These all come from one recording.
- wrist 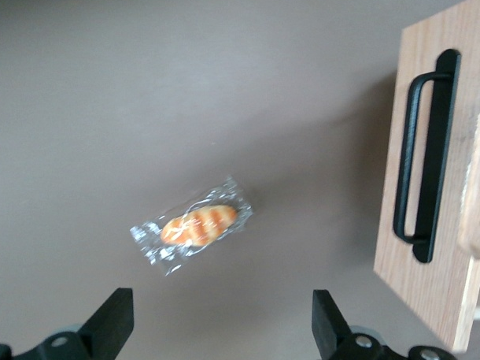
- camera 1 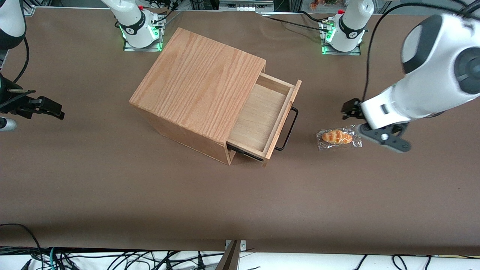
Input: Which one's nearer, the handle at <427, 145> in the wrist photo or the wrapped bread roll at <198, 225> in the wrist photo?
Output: handle
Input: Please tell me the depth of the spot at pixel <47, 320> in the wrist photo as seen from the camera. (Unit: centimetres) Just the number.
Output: 55.1
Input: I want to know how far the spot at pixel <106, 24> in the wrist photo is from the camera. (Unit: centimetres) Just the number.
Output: 46.3
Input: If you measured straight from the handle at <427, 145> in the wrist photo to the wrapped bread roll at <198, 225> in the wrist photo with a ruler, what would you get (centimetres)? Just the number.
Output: 34.3
